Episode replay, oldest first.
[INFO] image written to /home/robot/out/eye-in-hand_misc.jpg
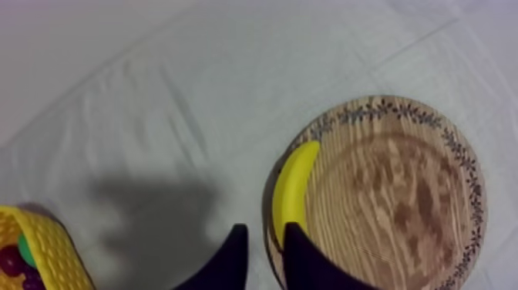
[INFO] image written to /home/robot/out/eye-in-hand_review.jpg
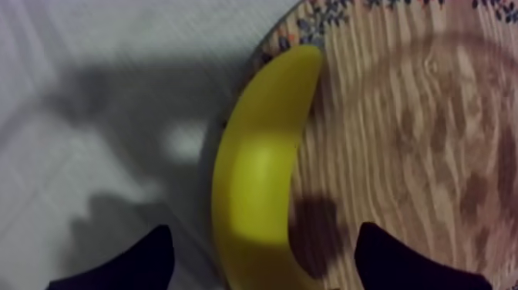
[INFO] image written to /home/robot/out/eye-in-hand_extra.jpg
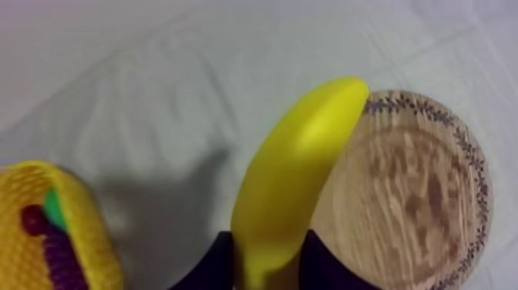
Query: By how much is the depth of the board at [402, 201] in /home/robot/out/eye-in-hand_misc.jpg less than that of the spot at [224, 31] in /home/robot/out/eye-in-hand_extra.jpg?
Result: 7.8 centimeters.
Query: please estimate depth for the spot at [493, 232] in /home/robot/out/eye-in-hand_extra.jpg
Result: 35.0 centimeters.
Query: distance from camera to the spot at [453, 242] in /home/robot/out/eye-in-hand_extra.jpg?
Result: 35.7 centimeters.
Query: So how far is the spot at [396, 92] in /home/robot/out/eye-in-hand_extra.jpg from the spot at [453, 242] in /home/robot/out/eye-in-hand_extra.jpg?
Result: 24.1 centimeters.
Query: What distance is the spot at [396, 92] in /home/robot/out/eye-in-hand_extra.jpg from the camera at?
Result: 39.6 centimeters.
